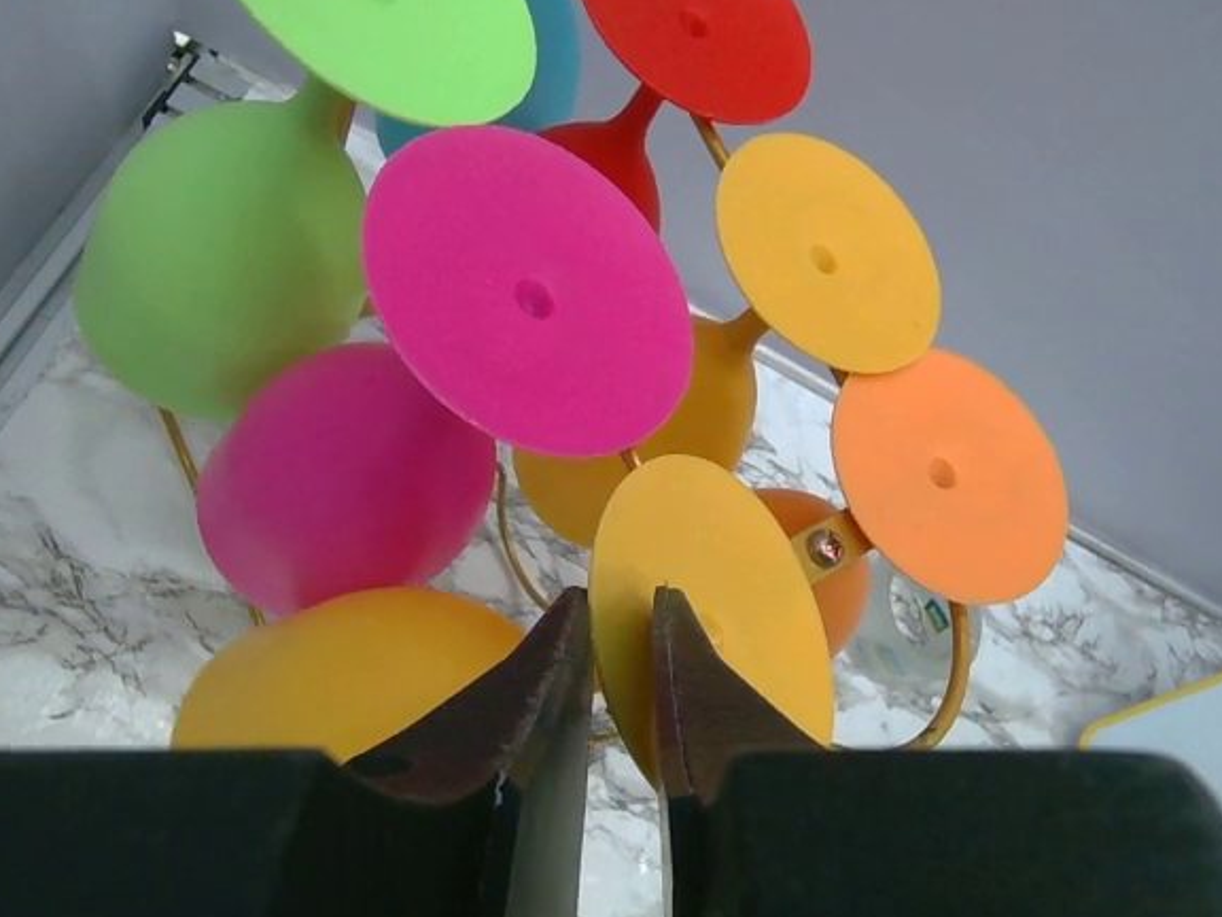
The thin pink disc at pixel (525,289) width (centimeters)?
About 7.4 centimeters.
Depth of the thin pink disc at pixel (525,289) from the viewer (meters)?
0.175 meters, roughly.
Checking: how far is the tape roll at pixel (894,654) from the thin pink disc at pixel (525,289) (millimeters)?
Around 492 millimeters.
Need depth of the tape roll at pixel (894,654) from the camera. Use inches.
Its depth is about 23.6 inches.
